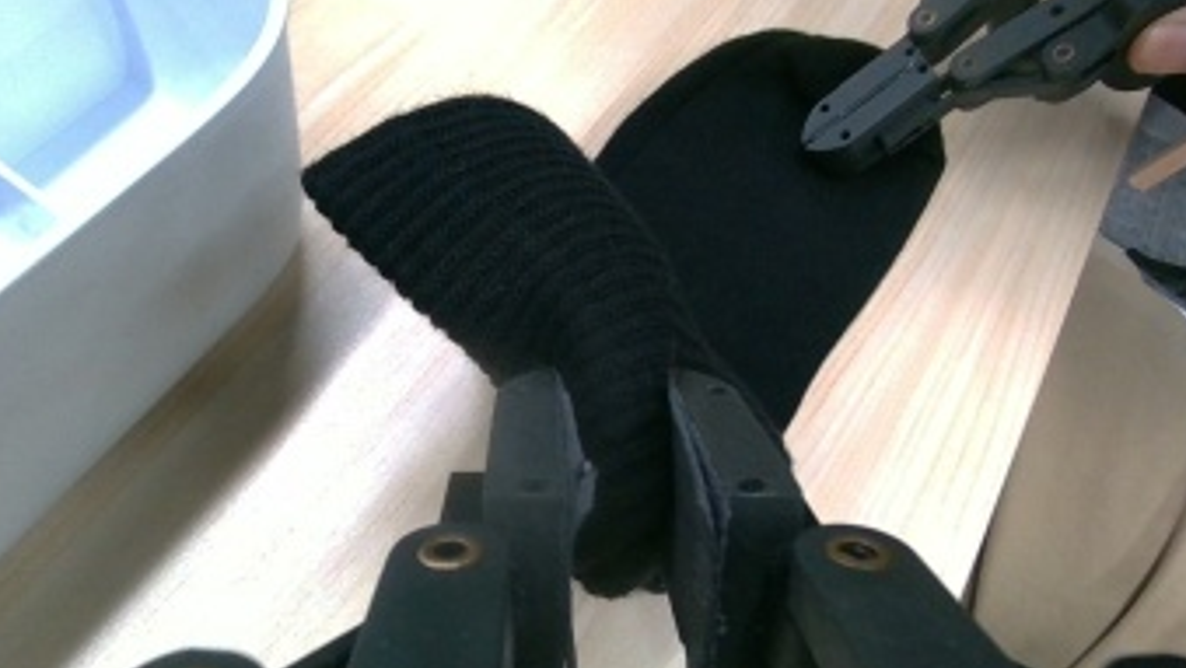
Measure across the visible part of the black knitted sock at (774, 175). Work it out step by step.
Real size: about 9.4 cm
Endpoints: (690, 64), (865, 296)
Size in pixels = sqrt((865 - 690)^2 + (296 - 64)^2) = 291 px
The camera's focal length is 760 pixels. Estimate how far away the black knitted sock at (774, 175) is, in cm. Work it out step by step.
Depth = focal length * real size / size in pixels = 760 * 9.4 / 291 = 24.5 cm
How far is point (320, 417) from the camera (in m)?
0.19
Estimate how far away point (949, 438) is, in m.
0.23
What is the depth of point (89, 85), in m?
0.19
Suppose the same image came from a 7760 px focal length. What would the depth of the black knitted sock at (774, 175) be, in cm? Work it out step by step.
Depth = focal length * real size / size in pixels = 7760 * 9.4 / 291 = 250.7 cm
